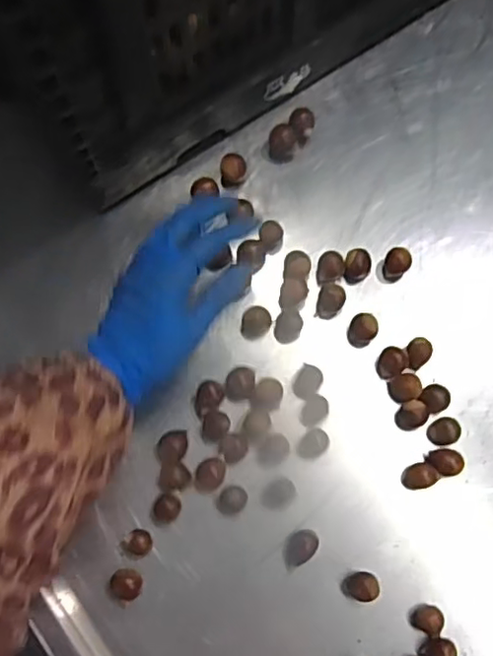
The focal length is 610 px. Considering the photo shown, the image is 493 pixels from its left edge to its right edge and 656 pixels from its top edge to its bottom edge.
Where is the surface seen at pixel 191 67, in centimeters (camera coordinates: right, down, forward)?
(-3.8, -17.9, 47.7)

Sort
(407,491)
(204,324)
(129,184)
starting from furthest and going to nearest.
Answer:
(129,184) > (407,491) > (204,324)

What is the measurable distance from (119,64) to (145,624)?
1.270 ft

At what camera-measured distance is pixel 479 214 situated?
53.0 cm

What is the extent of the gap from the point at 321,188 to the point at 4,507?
1.195 ft

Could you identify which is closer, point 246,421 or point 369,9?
point 246,421

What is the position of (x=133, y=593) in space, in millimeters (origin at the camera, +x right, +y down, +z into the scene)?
(-83, 197, 424)

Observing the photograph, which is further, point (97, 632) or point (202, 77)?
point (202, 77)

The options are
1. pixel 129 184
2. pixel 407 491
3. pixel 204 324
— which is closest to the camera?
pixel 204 324

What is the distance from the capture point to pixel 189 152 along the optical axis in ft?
1.783

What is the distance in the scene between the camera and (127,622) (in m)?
0.429

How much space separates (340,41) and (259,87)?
0.267 feet

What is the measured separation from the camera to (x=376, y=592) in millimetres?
421

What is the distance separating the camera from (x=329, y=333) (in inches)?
19.74

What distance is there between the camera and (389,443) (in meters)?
0.465

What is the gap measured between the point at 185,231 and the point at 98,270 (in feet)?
0.381

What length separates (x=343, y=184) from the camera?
1.779 ft

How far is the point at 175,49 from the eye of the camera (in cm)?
45.5

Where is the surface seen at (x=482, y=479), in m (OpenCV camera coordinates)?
(0.183, 0.119, 0.452)

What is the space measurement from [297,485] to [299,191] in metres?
0.248

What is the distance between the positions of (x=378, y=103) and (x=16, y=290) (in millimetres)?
339

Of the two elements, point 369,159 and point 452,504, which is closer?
point 452,504

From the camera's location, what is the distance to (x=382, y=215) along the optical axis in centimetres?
53.5
